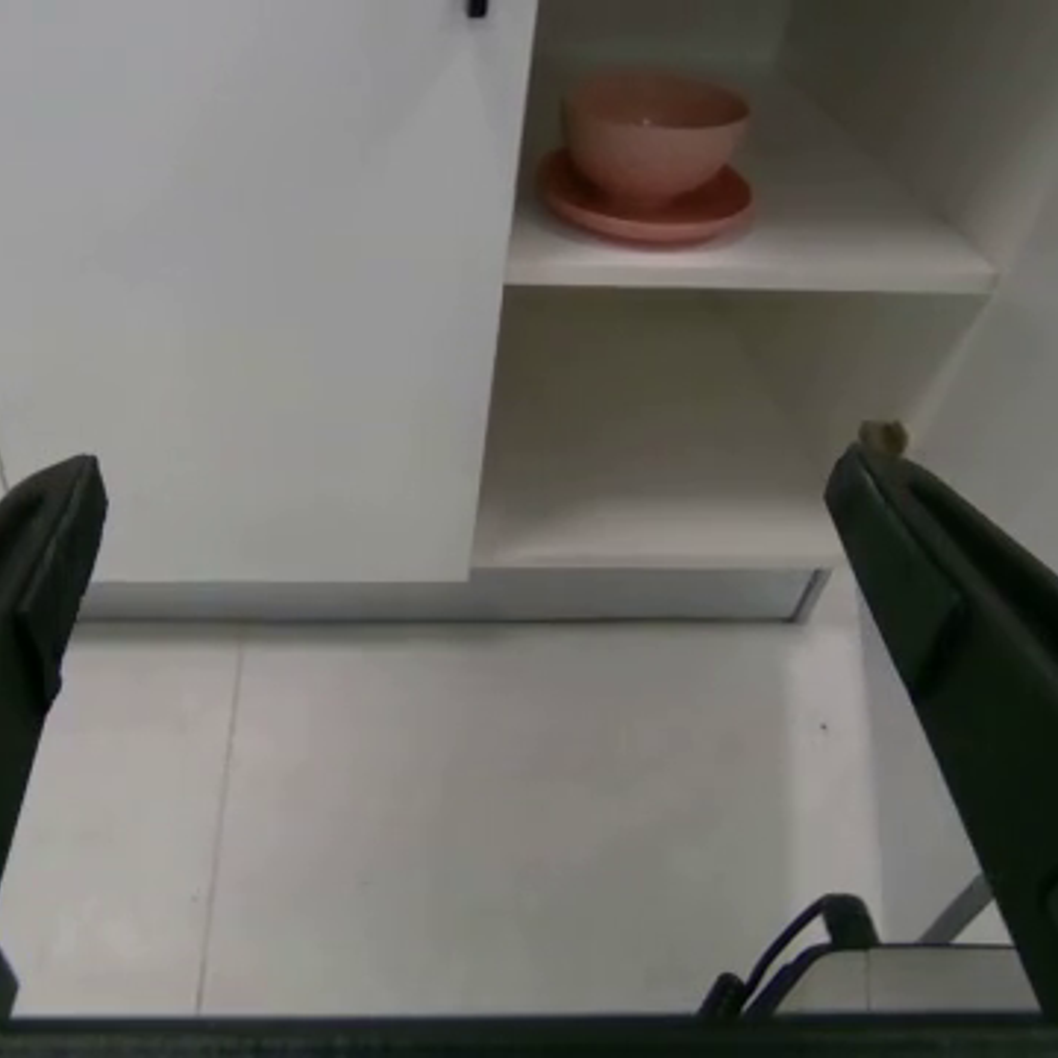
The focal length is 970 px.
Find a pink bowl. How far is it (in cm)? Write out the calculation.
Pixel: (665, 160)
Edge pixels: (565, 139), (739, 139)
Size in the image = 739 - 565 = 174 px
True size ≈ 12.8 cm
Distance = focal length × true size / size in the image = 970 × 12.8 / 174 = 71.4 cm
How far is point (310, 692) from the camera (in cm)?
90.0
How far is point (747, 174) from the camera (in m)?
0.824
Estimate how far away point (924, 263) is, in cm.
72.1
